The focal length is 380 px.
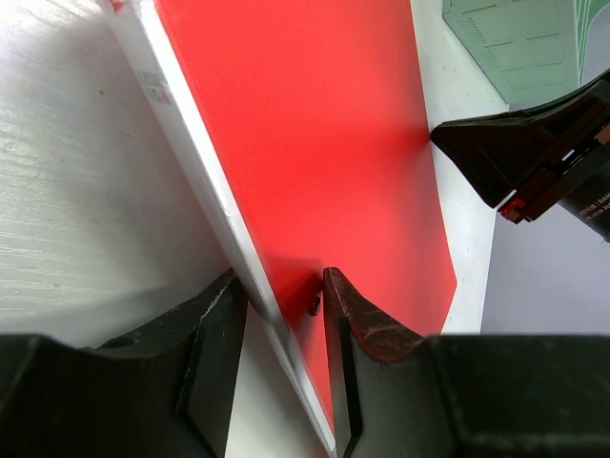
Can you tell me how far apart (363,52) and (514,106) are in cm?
48.1

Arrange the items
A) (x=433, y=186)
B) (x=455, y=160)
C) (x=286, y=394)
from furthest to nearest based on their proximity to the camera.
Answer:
1. (x=433, y=186)
2. (x=455, y=160)
3. (x=286, y=394)

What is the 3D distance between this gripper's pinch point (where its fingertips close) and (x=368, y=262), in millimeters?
79

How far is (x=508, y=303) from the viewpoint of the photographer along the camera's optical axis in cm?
61.2

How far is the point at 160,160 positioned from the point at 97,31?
1.51 inches

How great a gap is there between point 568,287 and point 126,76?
66.9 cm

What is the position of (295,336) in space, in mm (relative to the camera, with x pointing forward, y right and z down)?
(151, -1, 42)

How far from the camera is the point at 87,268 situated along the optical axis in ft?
0.344

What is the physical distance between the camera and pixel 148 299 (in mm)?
121

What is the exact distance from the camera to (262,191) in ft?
0.436

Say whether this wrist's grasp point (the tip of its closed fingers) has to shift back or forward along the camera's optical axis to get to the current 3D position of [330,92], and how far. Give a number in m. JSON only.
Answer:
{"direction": "forward", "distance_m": 0.019}

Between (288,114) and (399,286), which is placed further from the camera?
(399,286)

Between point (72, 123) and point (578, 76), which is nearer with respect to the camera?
point (72, 123)

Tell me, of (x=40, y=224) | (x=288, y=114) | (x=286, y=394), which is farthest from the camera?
(x=286, y=394)

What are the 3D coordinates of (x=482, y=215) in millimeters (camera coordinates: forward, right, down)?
(511, 254, -24)

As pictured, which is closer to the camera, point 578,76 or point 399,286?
point 399,286

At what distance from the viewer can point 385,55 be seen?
8.72 inches

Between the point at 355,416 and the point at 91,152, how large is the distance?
94mm

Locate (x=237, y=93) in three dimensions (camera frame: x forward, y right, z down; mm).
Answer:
(120, -19, -45)

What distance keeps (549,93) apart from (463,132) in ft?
1.024

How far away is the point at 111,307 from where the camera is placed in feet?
0.366

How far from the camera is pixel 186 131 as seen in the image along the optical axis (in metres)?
0.098

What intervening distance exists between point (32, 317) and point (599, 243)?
0.694m

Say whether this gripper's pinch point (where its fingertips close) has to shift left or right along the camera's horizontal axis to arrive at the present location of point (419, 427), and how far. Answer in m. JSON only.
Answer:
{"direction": "right", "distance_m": 0.019}

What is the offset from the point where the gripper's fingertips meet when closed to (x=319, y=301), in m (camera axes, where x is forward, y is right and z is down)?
(0.019, 0.015, 0.014)

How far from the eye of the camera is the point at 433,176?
0.319 meters

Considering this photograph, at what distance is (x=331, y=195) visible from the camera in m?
0.174
